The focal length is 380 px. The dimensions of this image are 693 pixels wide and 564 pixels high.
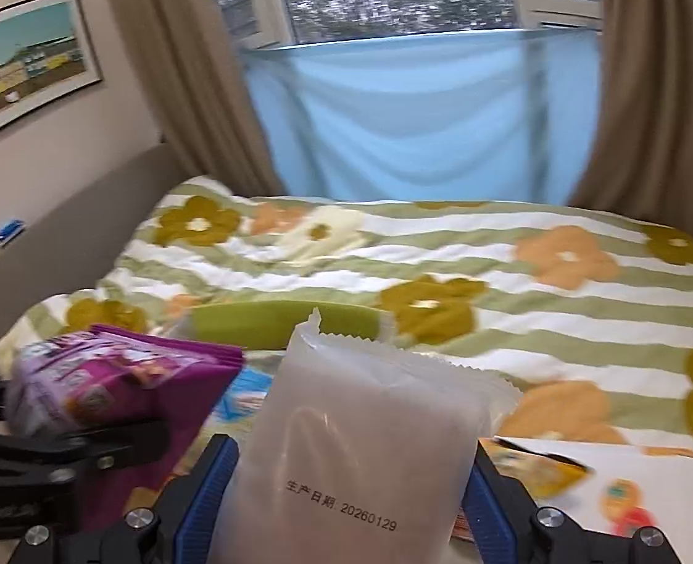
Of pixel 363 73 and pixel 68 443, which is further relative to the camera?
pixel 363 73

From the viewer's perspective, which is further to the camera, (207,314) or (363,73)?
(363,73)

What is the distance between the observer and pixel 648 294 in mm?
666

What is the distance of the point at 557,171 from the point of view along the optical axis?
119.1 centimetres

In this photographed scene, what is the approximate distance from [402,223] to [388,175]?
1.442 ft

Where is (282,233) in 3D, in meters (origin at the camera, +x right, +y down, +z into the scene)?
(-0.196, -0.152, 1.165)

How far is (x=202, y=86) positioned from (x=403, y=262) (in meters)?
0.992

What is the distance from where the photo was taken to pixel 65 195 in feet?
3.384

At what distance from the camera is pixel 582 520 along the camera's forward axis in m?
0.235

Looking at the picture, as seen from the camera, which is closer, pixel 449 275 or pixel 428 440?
pixel 428 440

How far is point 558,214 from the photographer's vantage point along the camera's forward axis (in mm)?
964

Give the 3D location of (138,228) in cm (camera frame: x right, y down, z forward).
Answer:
(-69.3, -20.2, 113.5)

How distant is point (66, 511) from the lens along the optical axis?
9.9 centimetres

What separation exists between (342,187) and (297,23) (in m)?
0.716

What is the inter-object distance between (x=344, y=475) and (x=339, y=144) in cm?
146.6

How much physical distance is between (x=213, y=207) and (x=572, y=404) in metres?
1.200

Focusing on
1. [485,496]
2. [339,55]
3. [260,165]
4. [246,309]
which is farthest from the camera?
[260,165]

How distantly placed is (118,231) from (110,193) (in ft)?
0.513

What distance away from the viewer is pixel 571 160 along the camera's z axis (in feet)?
3.765

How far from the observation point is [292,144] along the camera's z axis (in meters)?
1.484

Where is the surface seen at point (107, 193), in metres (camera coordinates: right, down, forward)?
(-0.859, -0.360, 1.164)

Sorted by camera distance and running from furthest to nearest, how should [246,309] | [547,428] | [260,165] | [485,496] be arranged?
1. [260,165]
2. [547,428]
3. [246,309]
4. [485,496]

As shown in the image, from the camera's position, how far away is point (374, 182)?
148.1 cm
